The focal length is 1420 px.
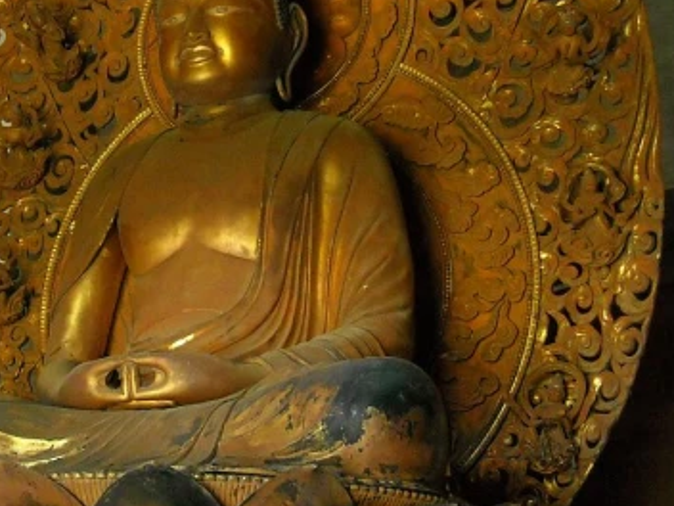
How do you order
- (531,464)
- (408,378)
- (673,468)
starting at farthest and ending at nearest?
(673,468), (531,464), (408,378)

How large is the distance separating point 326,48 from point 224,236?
0.71 metres

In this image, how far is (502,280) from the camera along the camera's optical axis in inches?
133

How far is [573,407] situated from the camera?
3212 millimetres

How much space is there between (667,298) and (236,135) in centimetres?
144

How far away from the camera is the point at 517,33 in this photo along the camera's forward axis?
11.5 ft

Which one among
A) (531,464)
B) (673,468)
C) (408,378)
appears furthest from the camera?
(673,468)

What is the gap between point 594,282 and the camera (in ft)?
10.8

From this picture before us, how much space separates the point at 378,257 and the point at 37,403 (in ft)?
2.73

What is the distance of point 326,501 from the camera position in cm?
238

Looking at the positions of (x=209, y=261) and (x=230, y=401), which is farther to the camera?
(x=209, y=261)

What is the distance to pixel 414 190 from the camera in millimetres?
3542

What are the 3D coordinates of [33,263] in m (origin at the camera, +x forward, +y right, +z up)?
(3.73, -0.81, -0.03)

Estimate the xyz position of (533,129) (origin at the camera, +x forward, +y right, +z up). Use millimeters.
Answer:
(3440, 466, 296)

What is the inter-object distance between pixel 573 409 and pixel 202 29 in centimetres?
130

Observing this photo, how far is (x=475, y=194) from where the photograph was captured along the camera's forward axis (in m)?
3.48

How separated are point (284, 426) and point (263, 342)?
0.61m

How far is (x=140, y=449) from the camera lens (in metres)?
2.67

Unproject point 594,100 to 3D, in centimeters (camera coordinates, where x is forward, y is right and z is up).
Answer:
(341, 61, 36)

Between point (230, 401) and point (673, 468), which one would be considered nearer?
point (230, 401)

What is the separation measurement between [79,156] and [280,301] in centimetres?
91

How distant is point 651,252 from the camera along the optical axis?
3.25m

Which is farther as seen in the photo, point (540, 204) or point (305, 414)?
point (540, 204)
